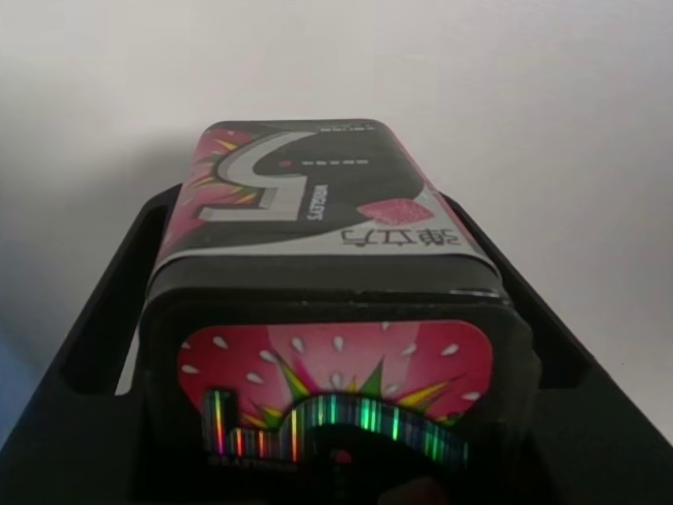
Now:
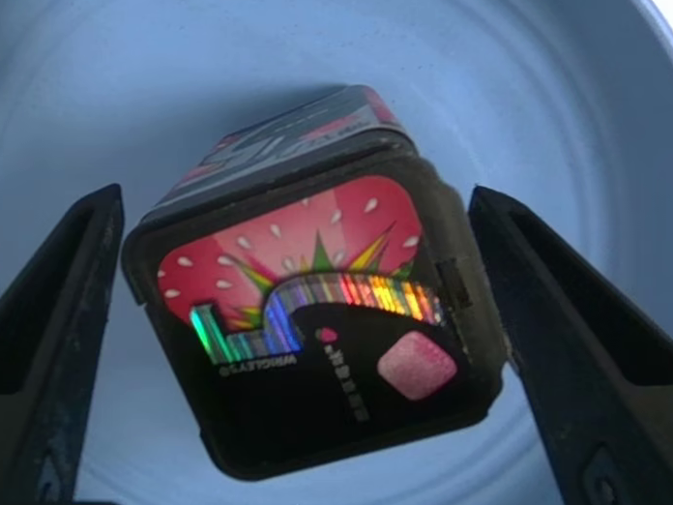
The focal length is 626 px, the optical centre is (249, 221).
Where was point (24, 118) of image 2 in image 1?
out of view
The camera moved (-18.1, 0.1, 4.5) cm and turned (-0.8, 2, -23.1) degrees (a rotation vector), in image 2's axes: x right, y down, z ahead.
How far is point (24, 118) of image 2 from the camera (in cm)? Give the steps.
In image 1: out of view, so can't triangulate
Depth by eye ≈ 16.3 cm
